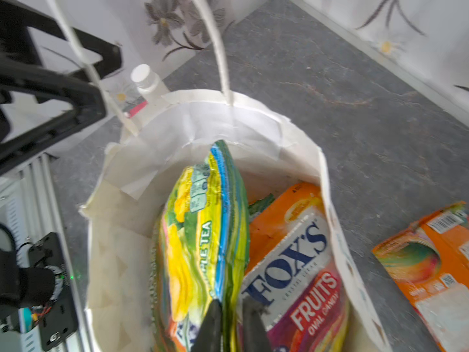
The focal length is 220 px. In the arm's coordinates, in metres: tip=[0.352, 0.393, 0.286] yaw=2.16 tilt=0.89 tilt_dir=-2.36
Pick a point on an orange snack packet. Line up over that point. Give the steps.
Orange snack packet: at (467, 290)
Spot straight below the gripper: (228, 311)
Gap right in the image ≈ 0.234 m
Gap up in the image ≈ 0.001 m
Image right, in the arm's axes = (cos(yaw), sin(yaw)) = (cos(2.16), sin(2.16)) = (-0.556, 0.831)
Image up, in the arm's axes = (-sin(yaw), cos(yaw)) = (-0.831, -0.556)
Move = gap right × image right + gap up × image up = 0.234 × (-0.556, 0.831) + 0.001 × (-0.831, -0.556) = (-0.131, 0.194) m
Target = tip + move = (0.352, 0.393) + (-0.131, 0.194) = (0.221, 0.587) m
Length of the move = √((-0.131)² + 0.194²) = 0.234 m
Already lined up (within 0.02 m)? 0.234 ≥ 0.02, so no
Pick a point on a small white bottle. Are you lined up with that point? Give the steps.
Small white bottle: at (150, 85)
Spot straight below the gripper: (228, 311)
Gap right in the image ≈ -0.194 m
Gap up in the image ≈ 0.343 m
Image right, in the arm's axes = (cos(yaw), sin(yaw)) = (cos(2.16), sin(2.16)) = (-0.556, 0.831)
Image up, in the arm's axes = (-sin(yaw), cos(yaw)) = (-0.831, -0.556)
Move = gap right × image right + gap up × image up = -0.194 × (-0.556, 0.831) + 0.343 × (-0.831, -0.556) = (-0.177, -0.352) m
Target = tip + move = (0.352, 0.393) + (-0.177, -0.352) = (0.175, 0.041) m
Length of the move = √((-0.177)² + (-0.352)²) = 0.394 m
Lined up (within 0.02 m)? 0.394 ≥ 0.02, so no
